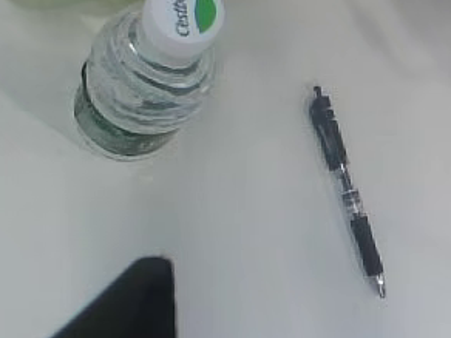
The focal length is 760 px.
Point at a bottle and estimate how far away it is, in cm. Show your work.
Pixel: (152, 59)
Edge pixels: (108, 23), (197, 112)
Span in pixels = sqrt((197 - 108)^2 + (112 - 23)^2) = 126 px
Real span ≈ 5.9 cm
Depth = focal length * real span / span in pixels = 760 * 5.9 / 126 = 35.6 cm
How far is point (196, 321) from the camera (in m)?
0.452
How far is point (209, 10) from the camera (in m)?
0.314
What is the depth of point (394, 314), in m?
0.503
